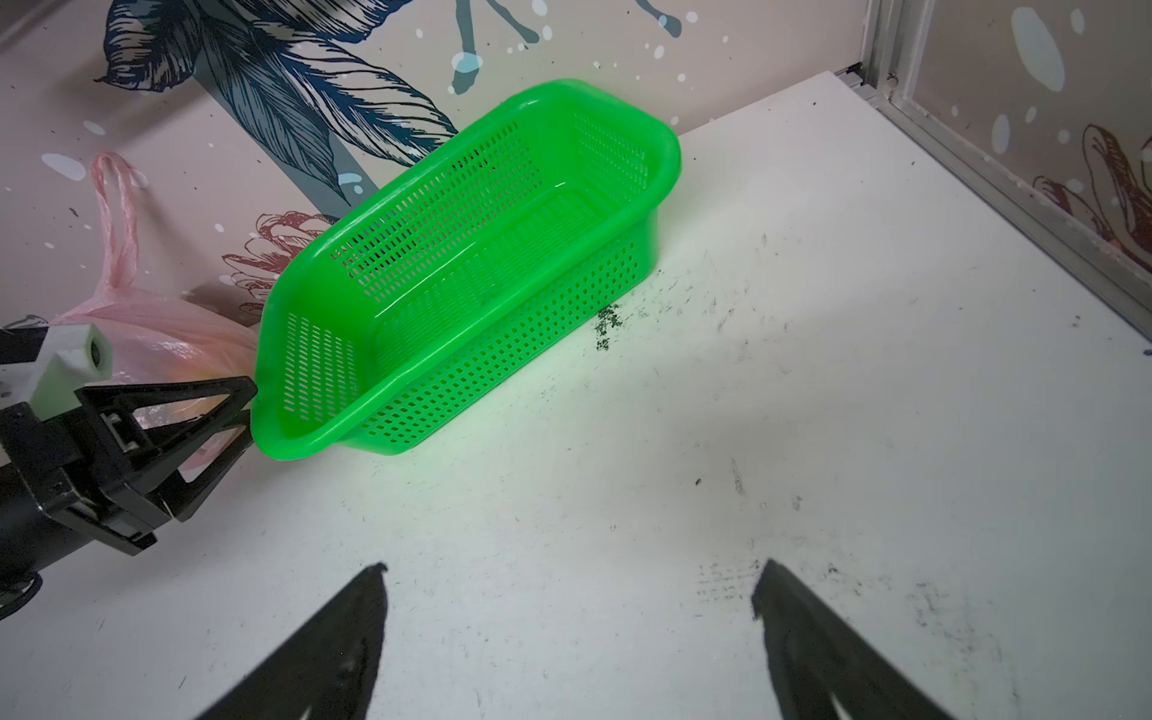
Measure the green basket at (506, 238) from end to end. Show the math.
True span ≈ 38.2 cm
Endpoints: (252, 423), (663, 124)
Span in the image = √((663 − 252)² + (423 − 124)²) = 508 px
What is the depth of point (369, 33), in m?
0.389
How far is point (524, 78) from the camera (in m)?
0.427
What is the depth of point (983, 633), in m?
0.181
